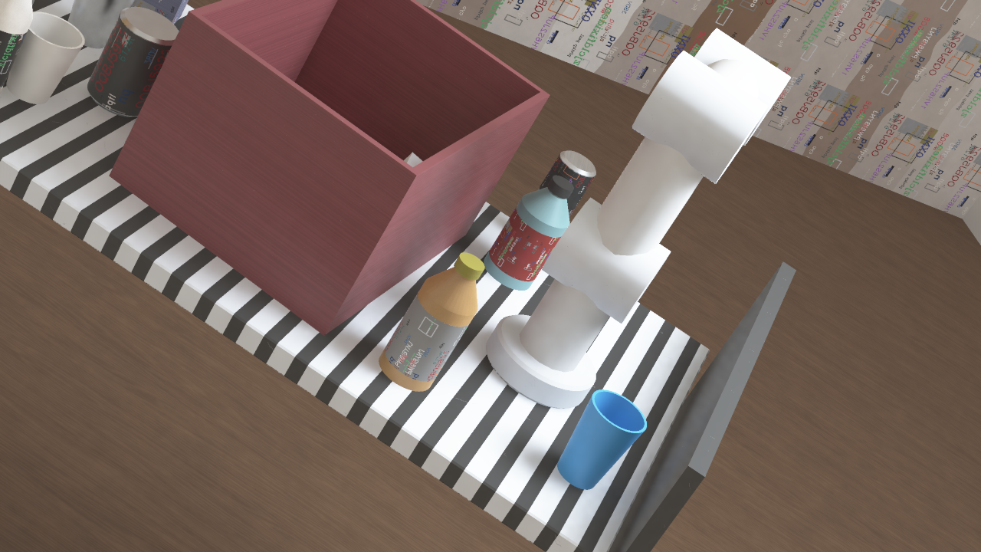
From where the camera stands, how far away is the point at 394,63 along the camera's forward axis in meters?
2.340

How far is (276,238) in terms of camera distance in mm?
2017

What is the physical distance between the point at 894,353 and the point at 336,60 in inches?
112.94

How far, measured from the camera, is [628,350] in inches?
92.56

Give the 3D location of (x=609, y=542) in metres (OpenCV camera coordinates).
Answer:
(0.125, 0.280, 1.985)

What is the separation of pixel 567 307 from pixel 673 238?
8.909 ft

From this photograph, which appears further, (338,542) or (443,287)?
(338,542)

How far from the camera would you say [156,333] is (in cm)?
335.0

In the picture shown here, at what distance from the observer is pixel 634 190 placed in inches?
80.17

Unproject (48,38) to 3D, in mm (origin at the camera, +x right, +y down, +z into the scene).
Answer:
(-499, -268, 2131)

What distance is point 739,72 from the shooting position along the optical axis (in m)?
2.174

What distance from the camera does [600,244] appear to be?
6.791ft

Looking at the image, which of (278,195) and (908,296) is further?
(908,296)

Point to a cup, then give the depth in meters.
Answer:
[600,438], 2.000 meters

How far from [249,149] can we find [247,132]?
0.063ft

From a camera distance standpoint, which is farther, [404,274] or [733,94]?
[404,274]

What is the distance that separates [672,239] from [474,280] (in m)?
2.849

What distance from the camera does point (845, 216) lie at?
554.0 cm
